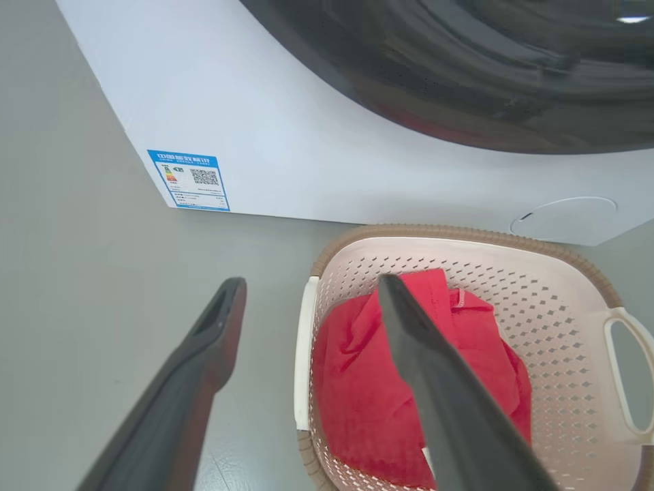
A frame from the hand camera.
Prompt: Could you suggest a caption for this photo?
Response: A gripper reaches over a laundry basket holding red fabric in front of a white appliance.

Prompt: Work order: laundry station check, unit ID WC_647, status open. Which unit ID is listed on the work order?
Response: The unit ID listed is WC_647.

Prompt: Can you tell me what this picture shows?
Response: Two dark gripper fingers hover above a pale perforated basket with red cloth inside, next to a white machine with a dark round door and an energy label.

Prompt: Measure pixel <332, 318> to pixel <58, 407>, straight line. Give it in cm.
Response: 33.9

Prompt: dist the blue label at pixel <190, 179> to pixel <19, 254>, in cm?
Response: 28.3

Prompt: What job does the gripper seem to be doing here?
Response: Handling laundry by a washing machine

